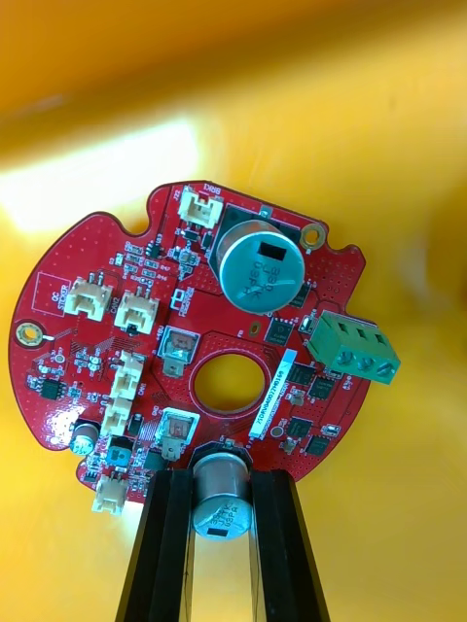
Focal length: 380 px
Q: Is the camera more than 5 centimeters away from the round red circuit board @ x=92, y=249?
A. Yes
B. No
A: A
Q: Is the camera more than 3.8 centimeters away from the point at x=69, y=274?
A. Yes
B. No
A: A
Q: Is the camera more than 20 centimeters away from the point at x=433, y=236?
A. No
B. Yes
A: A
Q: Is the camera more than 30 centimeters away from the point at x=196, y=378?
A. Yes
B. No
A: B
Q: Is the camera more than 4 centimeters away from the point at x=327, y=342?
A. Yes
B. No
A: A
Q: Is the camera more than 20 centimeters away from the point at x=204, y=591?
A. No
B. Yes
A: A
